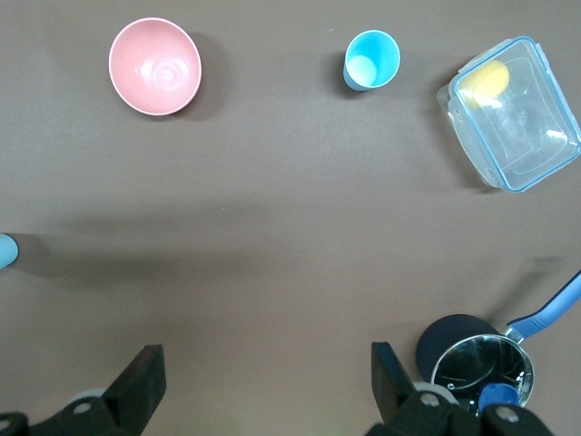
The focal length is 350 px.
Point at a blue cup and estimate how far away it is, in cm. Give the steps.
Pixel: (372, 56)
Opposite edges: (371, 30), (371, 88)
Apparent span = 88 - 30 = 58 px
True span ≈ 9.0 cm
Distance = focal length * true span / apparent span = 350 * 9.0 / 58 = 54.3 cm
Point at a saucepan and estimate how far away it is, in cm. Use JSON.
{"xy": [465, 356], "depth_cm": 60.9}
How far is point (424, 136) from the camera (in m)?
0.585
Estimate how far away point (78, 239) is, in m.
0.605
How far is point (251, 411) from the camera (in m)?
0.671
